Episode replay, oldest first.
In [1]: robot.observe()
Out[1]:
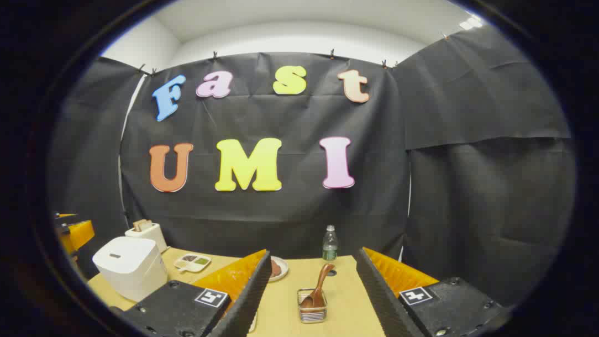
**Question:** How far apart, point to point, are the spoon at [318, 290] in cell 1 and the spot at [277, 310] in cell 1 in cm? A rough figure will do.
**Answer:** The 3D distance between the spoon at [318, 290] in cell 1 and the spot at [277, 310] in cell 1 comes to 17 cm.

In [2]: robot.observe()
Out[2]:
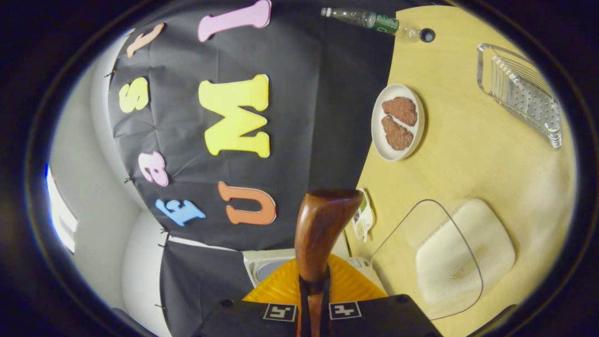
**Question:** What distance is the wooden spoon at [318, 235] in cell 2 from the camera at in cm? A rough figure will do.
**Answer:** Seen from the camera, the wooden spoon at [318, 235] in cell 2 lies at a depth of 8 cm.

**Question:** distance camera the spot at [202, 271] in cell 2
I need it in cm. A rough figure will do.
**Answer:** Along the camera's viewing axis, the spot at [202, 271] in cell 2 is 105 cm out.

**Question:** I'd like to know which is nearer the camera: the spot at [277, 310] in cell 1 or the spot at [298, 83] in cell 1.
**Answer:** Weighing the spot at [277, 310] in cell 1 against the spot at [298, 83] in cell 1 for camera distance, the nearer is the spot at [277, 310] in cell 1.

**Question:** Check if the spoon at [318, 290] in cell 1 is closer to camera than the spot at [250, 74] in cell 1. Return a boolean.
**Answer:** True

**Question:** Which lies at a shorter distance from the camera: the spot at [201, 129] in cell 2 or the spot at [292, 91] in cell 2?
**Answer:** Weighing the spot at [201, 129] in cell 2 against the spot at [292, 91] in cell 2 for camera distance, the nearer is the spot at [292, 91] in cell 2.

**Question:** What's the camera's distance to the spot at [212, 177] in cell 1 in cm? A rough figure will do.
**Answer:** The distance between the lens and the spot at [212, 177] in cell 1 is 89 cm.

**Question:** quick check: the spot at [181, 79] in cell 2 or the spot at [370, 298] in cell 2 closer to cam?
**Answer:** In the comparison between the spot at [181, 79] in cell 2 and the spot at [370, 298] in cell 2, the closer to the camera is the spot at [370, 298] in cell 2.

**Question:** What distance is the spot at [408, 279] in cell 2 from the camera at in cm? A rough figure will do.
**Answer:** The distance between the lens and the spot at [408, 279] in cell 2 is 28 cm.

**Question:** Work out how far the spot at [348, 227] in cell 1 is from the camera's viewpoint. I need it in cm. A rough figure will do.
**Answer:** The distance from the camera to the spot at [348, 227] in cell 1 comes out to 88 cm.

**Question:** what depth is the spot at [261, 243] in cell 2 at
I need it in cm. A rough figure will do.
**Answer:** As far as I can tell, the spot at [261, 243] in cell 2 is 94 cm from the camera.

